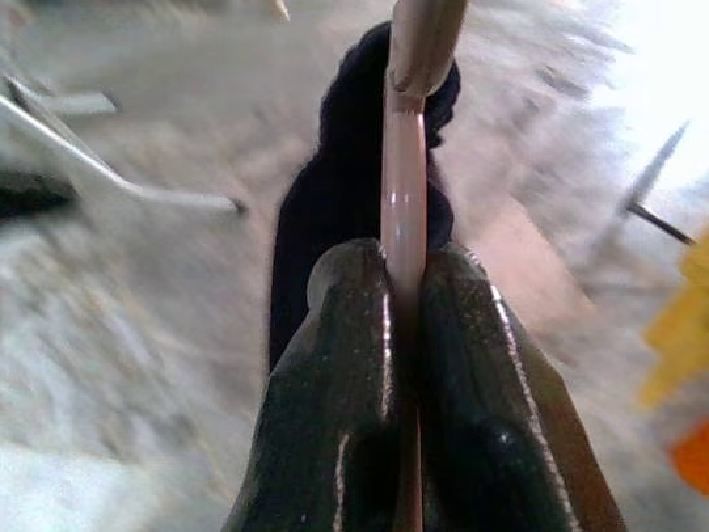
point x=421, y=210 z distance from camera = 8.9 centimeters
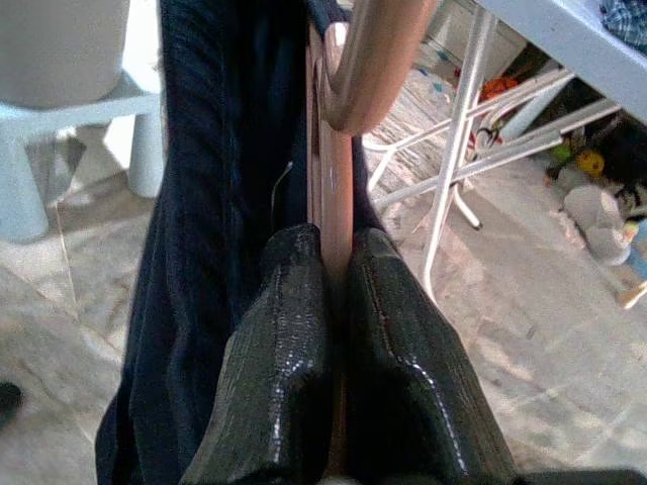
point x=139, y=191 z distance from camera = 97.5 centimeters
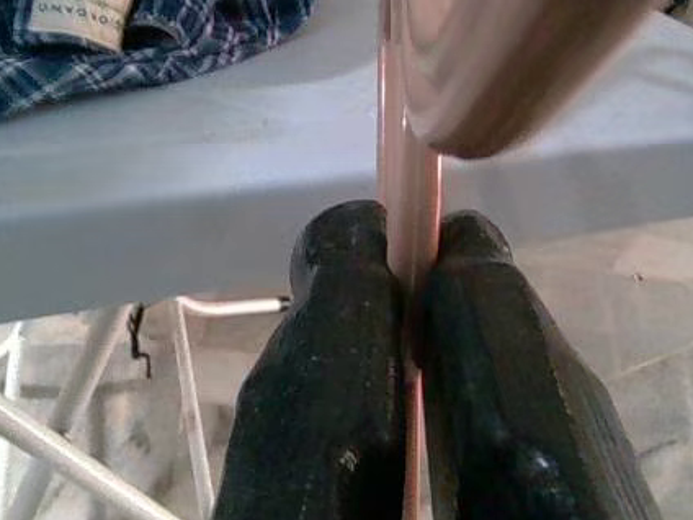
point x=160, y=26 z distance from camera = 22.7 centimeters
